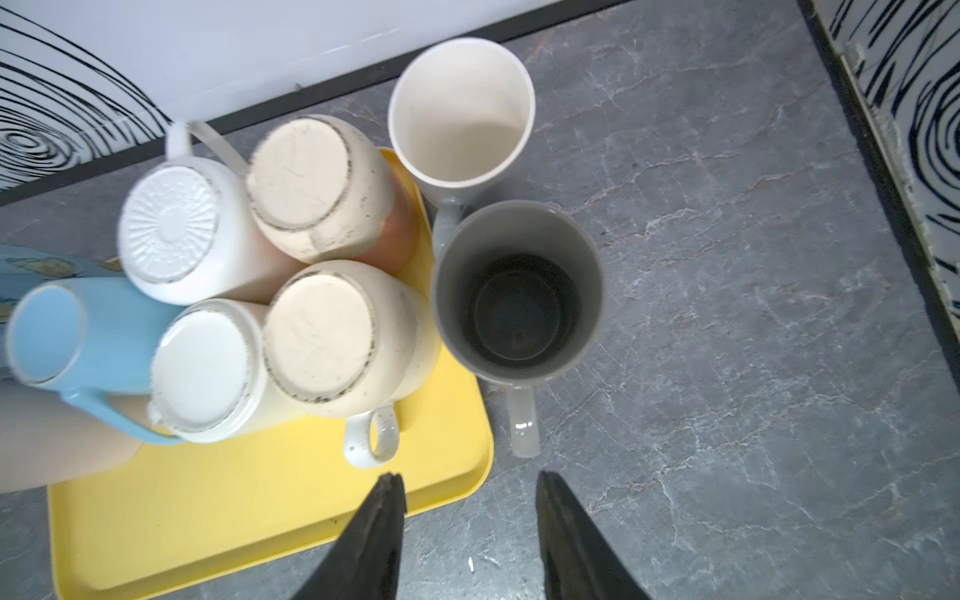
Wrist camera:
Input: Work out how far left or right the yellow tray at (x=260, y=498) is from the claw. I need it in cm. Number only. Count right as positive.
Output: -16.6
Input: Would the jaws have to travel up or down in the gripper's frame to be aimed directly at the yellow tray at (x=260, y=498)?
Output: down
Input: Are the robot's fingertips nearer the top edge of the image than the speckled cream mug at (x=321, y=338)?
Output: no
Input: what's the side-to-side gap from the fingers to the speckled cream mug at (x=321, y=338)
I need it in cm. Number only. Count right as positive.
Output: -7.7
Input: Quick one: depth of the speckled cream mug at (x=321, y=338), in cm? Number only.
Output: 18.0
